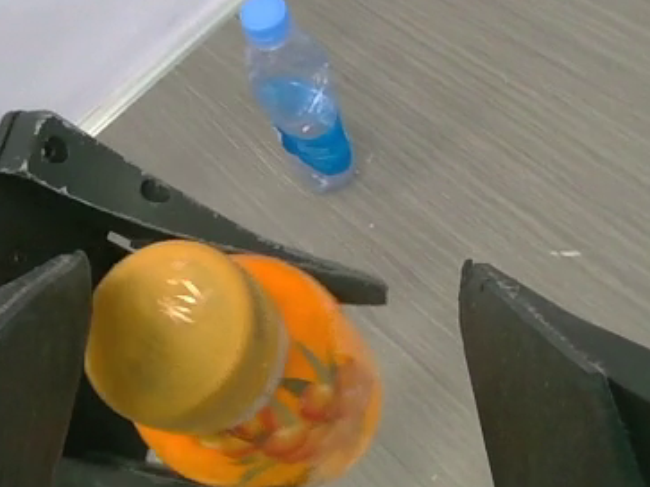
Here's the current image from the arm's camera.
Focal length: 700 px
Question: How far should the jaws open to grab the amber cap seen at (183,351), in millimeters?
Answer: roughly 40 millimeters

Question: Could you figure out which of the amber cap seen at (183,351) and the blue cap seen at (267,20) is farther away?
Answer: That's the blue cap.

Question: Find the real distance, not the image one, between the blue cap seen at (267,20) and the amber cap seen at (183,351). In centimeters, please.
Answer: Around 35.1 centimeters, point to point.

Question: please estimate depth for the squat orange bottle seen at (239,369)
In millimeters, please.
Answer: Close to 138 millimeters.

